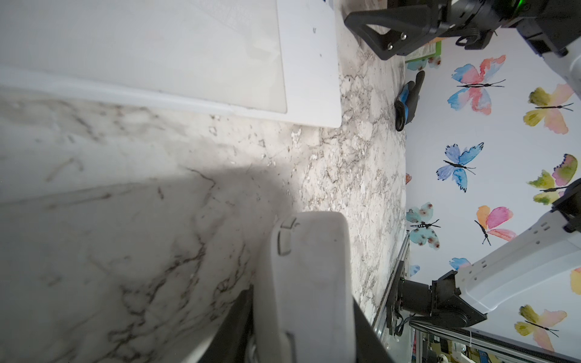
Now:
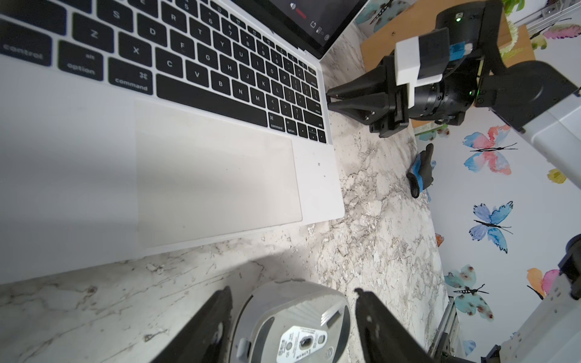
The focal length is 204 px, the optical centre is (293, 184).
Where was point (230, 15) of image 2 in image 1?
out of view
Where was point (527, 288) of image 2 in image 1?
[474, 222]
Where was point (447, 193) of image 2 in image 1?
[423, 132]
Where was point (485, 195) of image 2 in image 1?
[460, 136]
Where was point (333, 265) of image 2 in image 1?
[320, 192]
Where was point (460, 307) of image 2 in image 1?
[413, 239]
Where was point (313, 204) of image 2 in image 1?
[302, 93]
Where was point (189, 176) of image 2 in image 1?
out of view
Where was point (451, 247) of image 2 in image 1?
[416, 186]
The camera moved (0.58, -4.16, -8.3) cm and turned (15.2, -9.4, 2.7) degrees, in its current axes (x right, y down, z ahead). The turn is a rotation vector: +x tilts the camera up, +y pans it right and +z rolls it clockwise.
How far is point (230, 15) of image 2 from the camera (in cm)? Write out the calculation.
In image 1: out of view, so can't triangulate
Depth by eye ~ 19.6 cm
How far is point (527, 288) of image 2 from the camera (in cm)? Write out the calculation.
In image 1: (474, 222)
Lens distortion: small, but non-square pixels can throw off triangulation
Depth by eye ~ 56.4 cm
